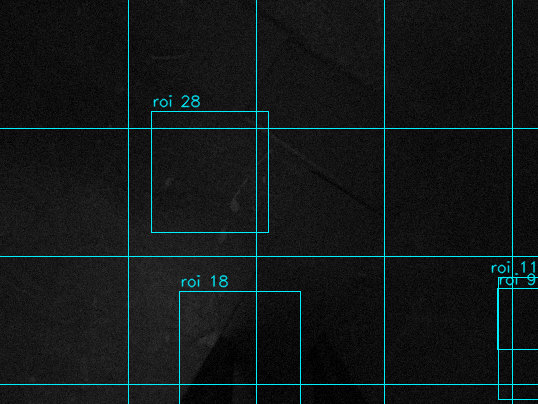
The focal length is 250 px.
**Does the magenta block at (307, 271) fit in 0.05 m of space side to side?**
yep

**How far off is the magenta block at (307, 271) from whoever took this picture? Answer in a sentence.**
The estimated depth of the magenta block at (307, 271) from the camera is 0.083 m.

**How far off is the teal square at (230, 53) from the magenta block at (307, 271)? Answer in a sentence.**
The Euclidean distance from the magenta block at (307, 271) to the teal square at (230, 53) measures 0.072 m.

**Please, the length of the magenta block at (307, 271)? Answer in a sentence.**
The span of the magenta block at (307, 271) along its longest direction is 0.059 m.

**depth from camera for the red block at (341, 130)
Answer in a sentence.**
In this image, the depth of the red block at (341, 130) is roughly 0.081 m.

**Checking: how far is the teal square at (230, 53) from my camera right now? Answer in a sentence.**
The camera sees the teal square at (230, 53) at a depth of 0.085 m.

